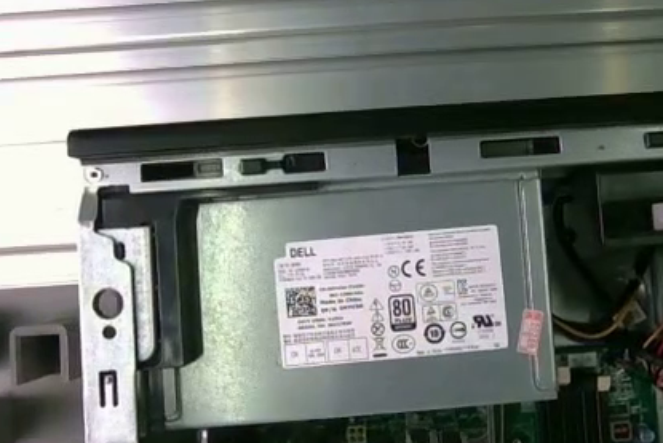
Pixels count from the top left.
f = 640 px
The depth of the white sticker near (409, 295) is 21.6cm.
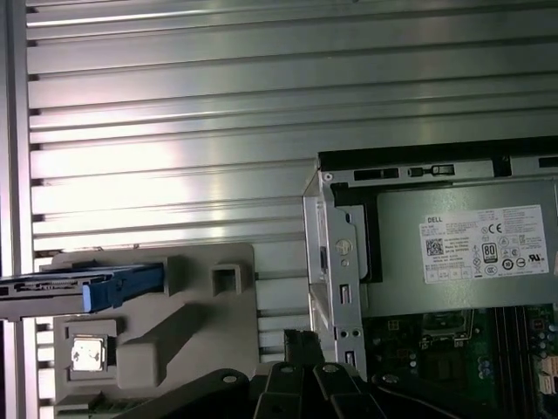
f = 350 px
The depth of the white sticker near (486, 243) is 21.2cm.
